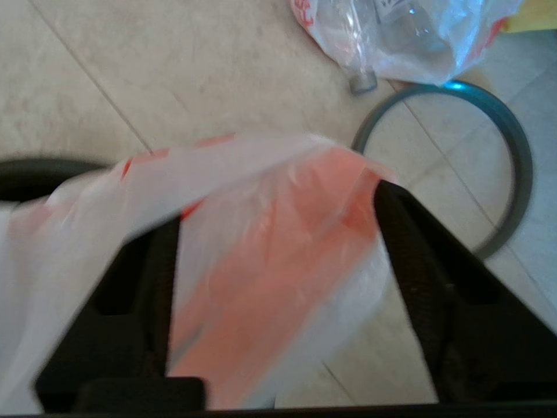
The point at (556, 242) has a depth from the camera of fifty-six centimetres.
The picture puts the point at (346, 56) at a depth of forty-nine centimetres.
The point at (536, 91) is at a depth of fifty-five centimetres.
